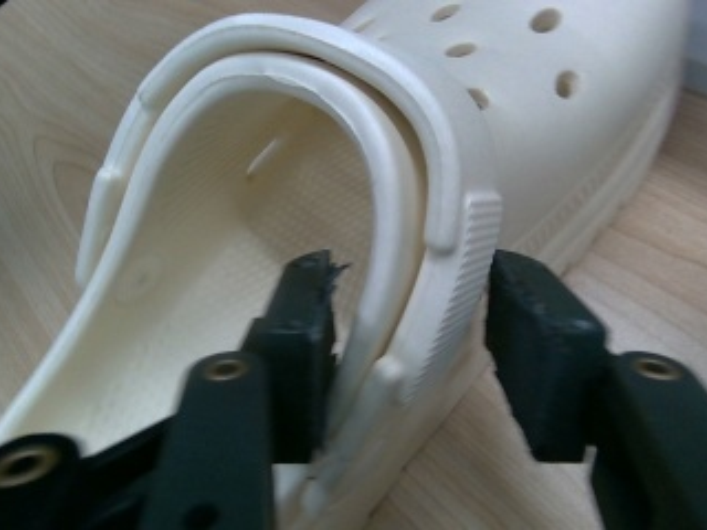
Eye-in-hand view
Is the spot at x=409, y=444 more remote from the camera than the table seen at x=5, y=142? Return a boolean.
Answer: false
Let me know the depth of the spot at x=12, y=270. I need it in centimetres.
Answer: approx. 22.2 cm
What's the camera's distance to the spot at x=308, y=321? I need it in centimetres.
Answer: approx. 7.5 cm
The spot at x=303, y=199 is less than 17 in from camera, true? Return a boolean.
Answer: true
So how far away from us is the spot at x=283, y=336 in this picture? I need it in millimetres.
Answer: approx. 72 mm
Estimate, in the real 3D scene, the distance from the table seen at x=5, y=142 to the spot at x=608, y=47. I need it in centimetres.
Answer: approx. 29.3 cm
